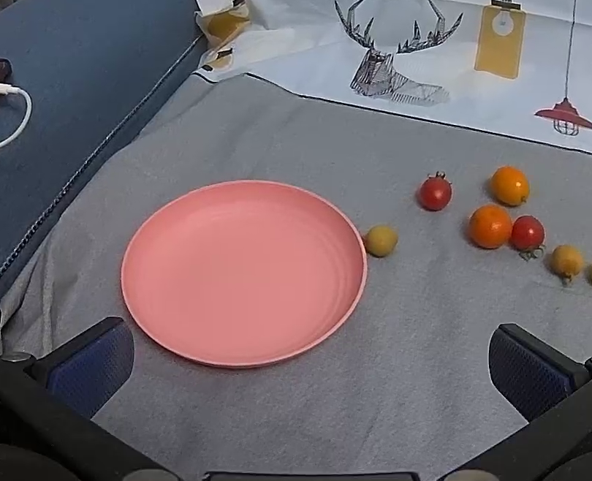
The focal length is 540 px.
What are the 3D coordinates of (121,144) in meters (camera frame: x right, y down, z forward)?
(-0.196, -0.105, 0.586)

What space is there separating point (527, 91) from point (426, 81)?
13.4cm

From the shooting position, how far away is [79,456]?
0.065 metres

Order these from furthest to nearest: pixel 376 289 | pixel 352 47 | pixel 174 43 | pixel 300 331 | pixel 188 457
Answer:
pixel 352 47 > pixel 174 43 > pixel 376 289 > pixel 300 331 > pixel 188 457

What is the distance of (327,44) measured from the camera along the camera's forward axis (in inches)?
28.85

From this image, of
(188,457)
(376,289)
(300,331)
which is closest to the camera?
(188,457)

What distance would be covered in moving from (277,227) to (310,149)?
13.2 centimetres

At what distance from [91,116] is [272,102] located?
0.223 meters

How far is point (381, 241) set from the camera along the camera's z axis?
18.58 inches

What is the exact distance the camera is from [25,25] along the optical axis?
0.497m

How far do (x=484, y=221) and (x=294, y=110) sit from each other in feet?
0.906

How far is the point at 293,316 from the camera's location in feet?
1.395

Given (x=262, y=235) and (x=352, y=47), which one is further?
(x=352, y=47)

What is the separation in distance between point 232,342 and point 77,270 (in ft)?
0.523

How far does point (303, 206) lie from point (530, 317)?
0.222 meters

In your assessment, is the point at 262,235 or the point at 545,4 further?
the point at 545,4

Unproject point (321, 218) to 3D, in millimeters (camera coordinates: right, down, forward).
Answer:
(23, -20, 486)

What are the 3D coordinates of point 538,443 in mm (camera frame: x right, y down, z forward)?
(33, 28, 66)

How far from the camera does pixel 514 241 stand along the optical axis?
18.52 inches

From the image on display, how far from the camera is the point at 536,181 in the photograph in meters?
0.536

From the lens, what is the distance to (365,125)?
2.022 ft

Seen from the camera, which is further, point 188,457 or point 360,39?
point 360,39

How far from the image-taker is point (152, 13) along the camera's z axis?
60.8 centimetres
